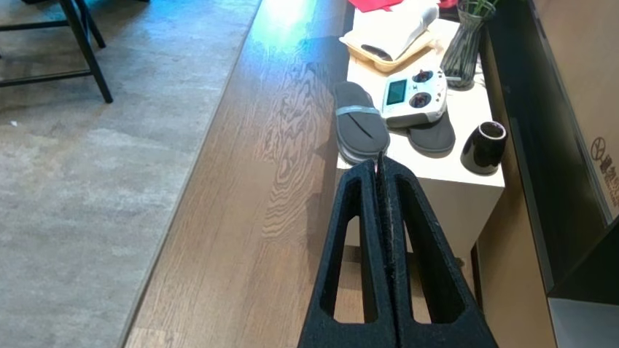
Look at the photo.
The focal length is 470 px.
- In this picture, how far from the camera is the point at (211, 36)?
- It's 2.08 meters away.
- Tell me the distance from the viewpoint to the point at (135, 3).
- About 2.23 meters.
- For the log: distance between the point at (211, 36) and the point at (151, 214)?
- roughly 0.97 meters
- Is the separation between the point at (133, 189) and the camera under 0.66 meters?
- no
- How far is the point at (296, 214) from me, looking through this camera?
- Looks like 1.45 meters.
